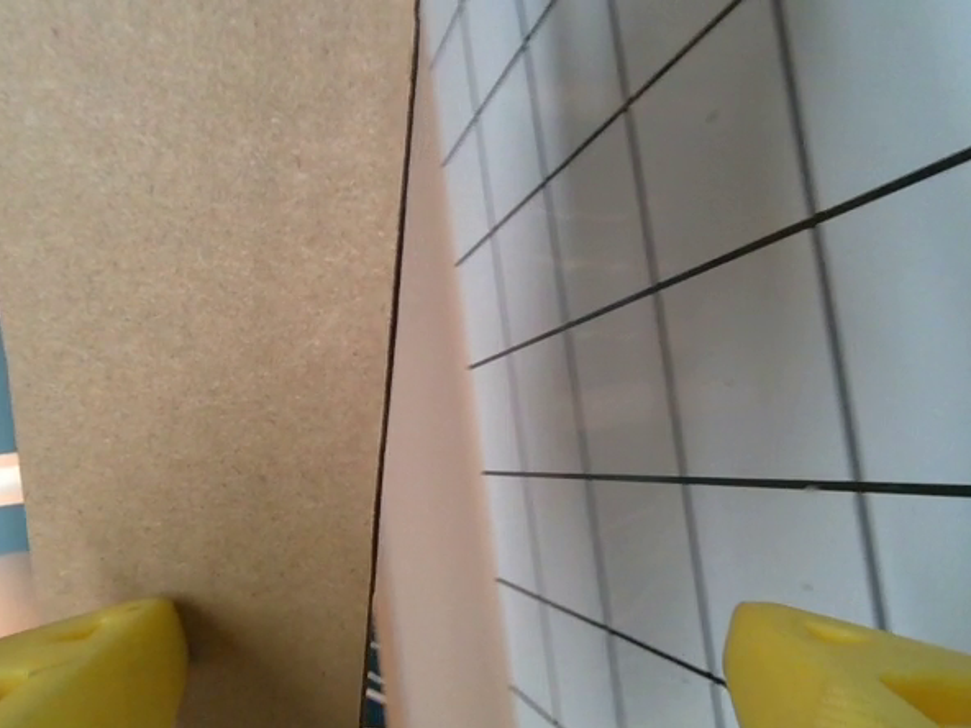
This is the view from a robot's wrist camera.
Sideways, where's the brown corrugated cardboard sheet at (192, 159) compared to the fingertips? 3.0 cm to the left
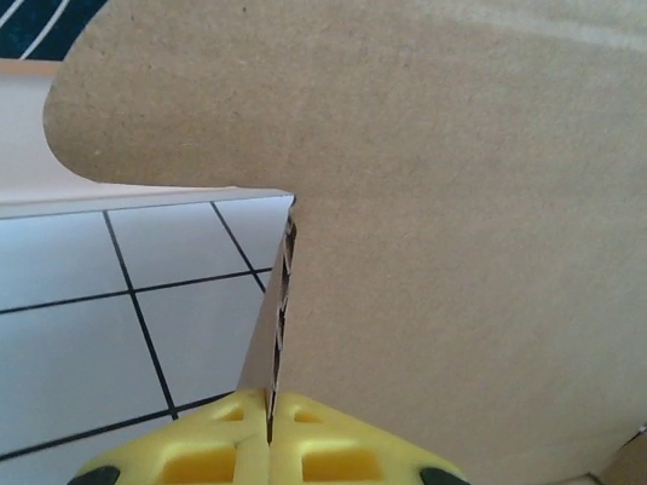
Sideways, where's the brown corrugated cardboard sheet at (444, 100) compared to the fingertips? 3.5 cm to the right
